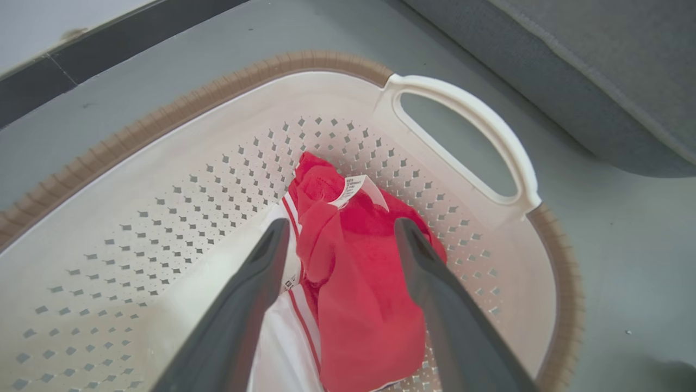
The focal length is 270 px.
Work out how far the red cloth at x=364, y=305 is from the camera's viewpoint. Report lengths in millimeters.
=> Roughly 138 mm
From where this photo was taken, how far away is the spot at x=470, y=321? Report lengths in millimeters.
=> Roughly 62 mm
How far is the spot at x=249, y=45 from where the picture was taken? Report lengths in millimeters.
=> Roughly 353 mm
